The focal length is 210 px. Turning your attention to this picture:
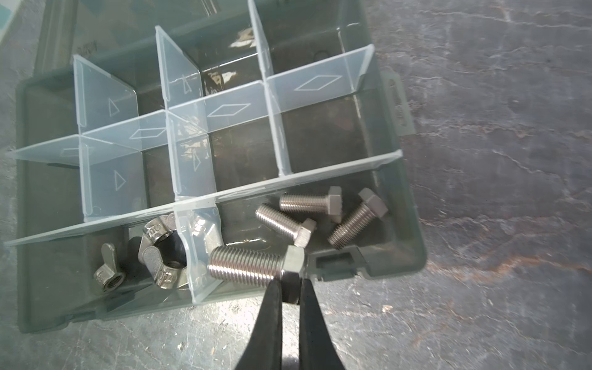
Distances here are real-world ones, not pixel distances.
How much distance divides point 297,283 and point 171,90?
154 mm

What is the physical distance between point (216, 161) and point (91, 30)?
21.6 centimetres

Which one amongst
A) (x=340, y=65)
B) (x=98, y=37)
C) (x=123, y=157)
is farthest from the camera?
(x=98, y=37)

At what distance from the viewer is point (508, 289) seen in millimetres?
155

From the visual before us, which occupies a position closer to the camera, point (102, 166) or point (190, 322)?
point (102, 166)

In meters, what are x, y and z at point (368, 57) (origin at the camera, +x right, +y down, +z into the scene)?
(0.051, -0.074, 0.137)

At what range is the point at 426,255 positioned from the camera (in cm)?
12.2

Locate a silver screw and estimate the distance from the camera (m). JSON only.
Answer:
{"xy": [247, 264], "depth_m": 0.103}

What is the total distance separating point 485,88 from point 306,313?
21.6 cm

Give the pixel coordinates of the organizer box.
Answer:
(419,253)

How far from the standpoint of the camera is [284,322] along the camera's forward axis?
17.5 centimetres

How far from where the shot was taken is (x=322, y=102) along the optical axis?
18.7 centimetres

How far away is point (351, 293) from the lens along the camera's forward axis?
0.170m

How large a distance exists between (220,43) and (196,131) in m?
0.075

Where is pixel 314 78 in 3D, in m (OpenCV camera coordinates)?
(0.017, -0.066, 0.148)

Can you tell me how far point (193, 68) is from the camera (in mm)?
194

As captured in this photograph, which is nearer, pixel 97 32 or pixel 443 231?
pixel 443 231

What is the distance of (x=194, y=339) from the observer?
186 mm

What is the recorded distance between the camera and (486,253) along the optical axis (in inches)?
6.27
